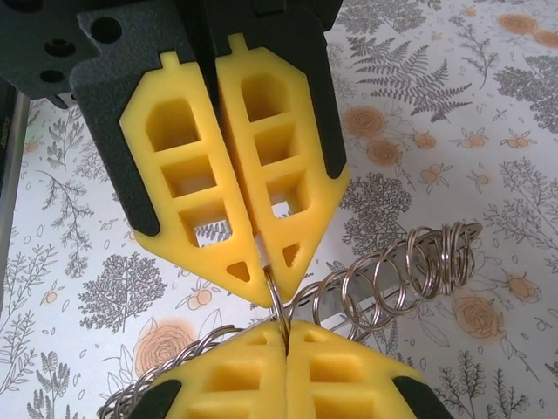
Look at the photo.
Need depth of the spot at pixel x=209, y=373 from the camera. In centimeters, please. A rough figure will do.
7
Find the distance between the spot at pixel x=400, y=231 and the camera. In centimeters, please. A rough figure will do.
25
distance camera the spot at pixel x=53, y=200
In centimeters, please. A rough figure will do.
30
